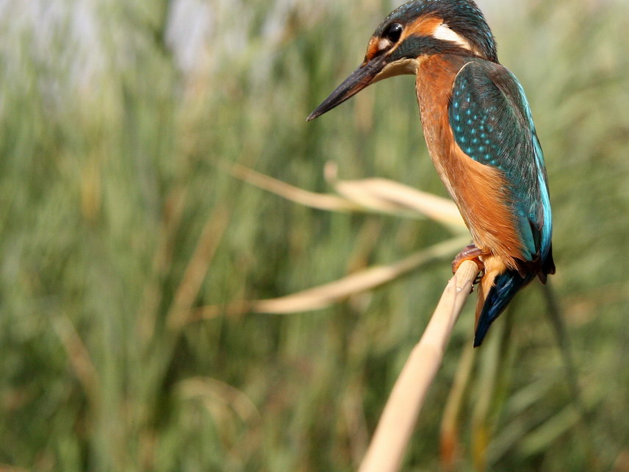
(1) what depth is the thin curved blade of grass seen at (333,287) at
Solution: The thin curved blade of grass seen at (333,287) sits about 19.7 inches away.
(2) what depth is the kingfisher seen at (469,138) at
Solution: The kingfisher seen at (469,138) sits about 16.8 inches away.
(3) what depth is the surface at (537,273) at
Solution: The surface at (537,273) sits about 16.2 inches away.
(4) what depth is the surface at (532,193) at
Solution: The surface at (532,193) sits about 16.6 inches away.
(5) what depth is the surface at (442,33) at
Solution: The surface at (442,33) sits about 17.5 inches away.
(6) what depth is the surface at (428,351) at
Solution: The surface at (428,351) sits about 12.0 inches away.
